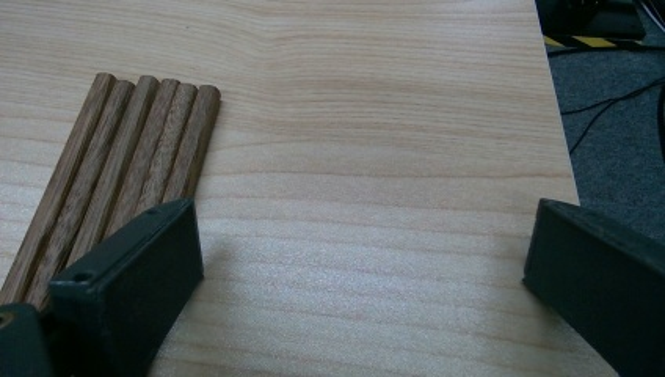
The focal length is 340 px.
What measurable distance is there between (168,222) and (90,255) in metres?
0.015

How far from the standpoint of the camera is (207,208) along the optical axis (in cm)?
10.6

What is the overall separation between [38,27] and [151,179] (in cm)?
10.6

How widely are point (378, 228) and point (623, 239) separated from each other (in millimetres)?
57

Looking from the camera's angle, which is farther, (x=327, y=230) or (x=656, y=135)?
(x=656, y=135)

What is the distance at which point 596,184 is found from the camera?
793 mm

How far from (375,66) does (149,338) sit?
114 mm

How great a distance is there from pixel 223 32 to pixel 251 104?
42 millimetres

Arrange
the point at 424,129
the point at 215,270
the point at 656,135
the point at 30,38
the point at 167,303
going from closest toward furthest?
1. the point at 167,303
2. the point at 215,270
3. the point at 424,129
4. the point at 30,38
5. the point at 656,135

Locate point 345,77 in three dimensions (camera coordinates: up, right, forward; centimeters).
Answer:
(4.2, 0.6, 13.0)

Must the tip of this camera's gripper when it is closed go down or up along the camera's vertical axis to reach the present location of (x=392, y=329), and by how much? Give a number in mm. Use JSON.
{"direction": "down", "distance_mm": 31}

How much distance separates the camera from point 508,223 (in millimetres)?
103

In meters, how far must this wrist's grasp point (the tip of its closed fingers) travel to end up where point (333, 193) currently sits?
0.010

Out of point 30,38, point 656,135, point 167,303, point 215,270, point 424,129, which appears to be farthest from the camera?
point 656,135

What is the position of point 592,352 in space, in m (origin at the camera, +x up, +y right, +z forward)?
(-0.042, 0.067, 0.087)

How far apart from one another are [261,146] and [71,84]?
82mm

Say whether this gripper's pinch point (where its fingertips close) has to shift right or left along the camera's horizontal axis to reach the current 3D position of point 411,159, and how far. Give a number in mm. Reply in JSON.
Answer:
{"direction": "right", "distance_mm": 18}

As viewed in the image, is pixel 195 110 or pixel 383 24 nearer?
pixel 195 110

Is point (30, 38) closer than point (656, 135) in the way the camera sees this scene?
Yes

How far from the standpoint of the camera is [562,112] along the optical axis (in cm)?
88.6

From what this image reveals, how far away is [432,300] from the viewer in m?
0.093

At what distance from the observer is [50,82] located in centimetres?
13.0

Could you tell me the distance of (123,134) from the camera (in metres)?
0.111

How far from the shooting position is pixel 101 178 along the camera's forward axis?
104 mm

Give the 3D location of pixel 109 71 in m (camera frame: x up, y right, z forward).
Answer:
(0.046, -0.087, 0.133)

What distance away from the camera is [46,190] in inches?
4.02

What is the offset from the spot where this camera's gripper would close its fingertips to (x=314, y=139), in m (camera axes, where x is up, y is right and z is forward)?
(0.023, -0.015, 0.005)
